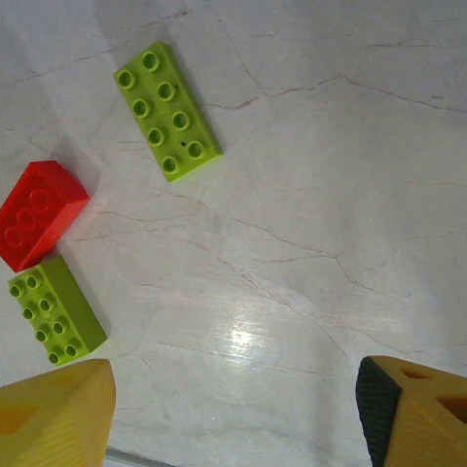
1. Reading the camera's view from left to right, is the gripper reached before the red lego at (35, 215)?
no
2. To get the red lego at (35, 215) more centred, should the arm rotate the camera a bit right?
no
